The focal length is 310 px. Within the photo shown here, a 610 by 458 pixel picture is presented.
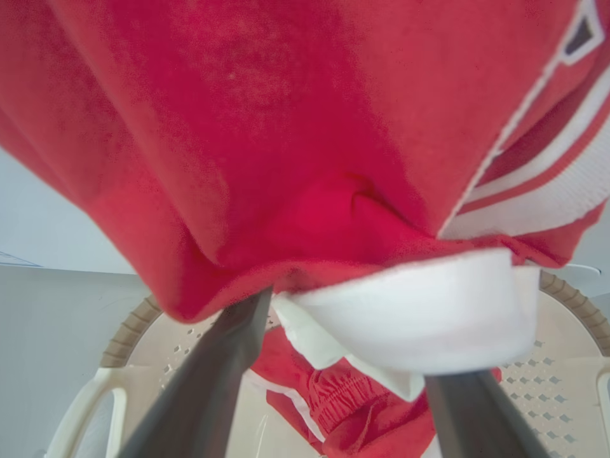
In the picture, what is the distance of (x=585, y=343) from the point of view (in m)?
0.165

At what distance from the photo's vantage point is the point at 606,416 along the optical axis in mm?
156

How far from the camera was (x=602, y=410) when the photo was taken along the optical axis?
0.158m

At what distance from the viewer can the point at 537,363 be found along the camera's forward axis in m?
0.191

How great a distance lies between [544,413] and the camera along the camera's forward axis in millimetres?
184

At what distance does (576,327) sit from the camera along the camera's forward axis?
16.8 cm

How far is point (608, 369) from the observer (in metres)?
0.159

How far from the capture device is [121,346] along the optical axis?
0.202 m
